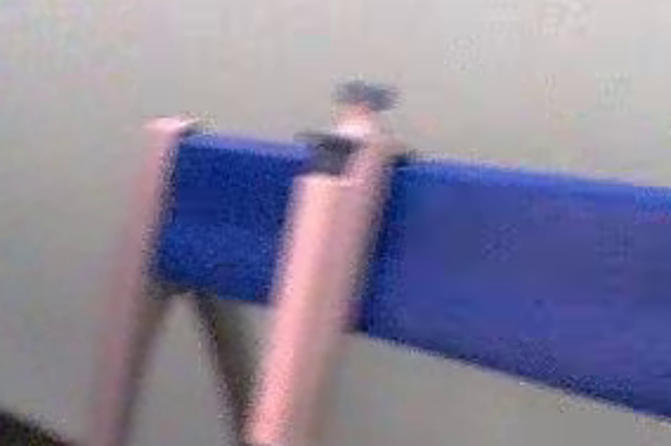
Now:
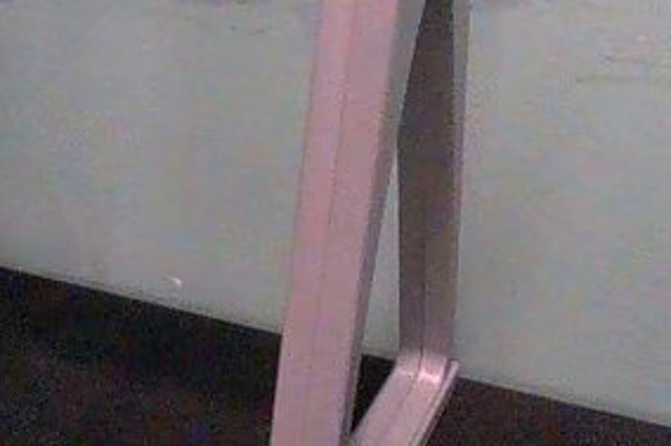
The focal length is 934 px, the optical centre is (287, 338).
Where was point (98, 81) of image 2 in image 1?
[458, 443]
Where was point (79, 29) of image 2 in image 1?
[448, 398]
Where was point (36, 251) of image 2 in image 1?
out of view
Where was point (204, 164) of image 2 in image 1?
out of view
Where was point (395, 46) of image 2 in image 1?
out of view
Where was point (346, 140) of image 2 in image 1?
out of view
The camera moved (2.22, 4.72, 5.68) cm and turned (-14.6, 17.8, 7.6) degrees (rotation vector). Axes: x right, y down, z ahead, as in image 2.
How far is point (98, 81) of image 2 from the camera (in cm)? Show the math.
In image 1: (458, 443)
Lens distortion: small
With the camera's turn undone = (458, 443) rotated by (14.6, -17.8, -7.6) degrees = (161, 198)
Parallax in y = 198 - 81 = 117 px
Pixels from centre = 198 - 338 = -140 px
Depth = (focal length × move down - pixels from centre × move ahead) / parallax = (934 × 4.72 - (-140) × 5.68) / 117 = (4408.48 - (-795.2)) / 117 = 5203.68 / 117 = 44.5 cm
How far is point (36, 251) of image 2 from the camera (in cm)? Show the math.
In image 1: out of view, so can't triangulate
Depth by eye ≈ 49.8 cm
